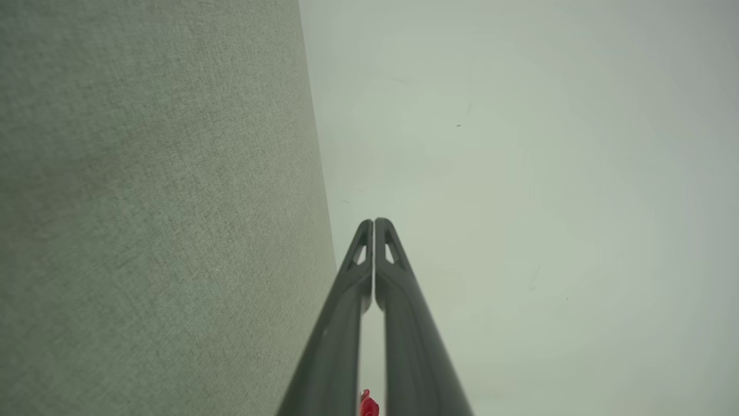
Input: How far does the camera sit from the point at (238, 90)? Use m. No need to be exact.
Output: roughly 0.23 meters
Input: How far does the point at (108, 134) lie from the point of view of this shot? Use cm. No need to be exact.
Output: roughly 13 centimeters
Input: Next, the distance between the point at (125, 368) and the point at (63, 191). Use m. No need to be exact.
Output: roughly 0.10 meters
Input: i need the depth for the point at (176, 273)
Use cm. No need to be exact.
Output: roughly 17 centimeters
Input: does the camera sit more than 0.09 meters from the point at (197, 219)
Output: yes
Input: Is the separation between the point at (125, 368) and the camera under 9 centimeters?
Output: no
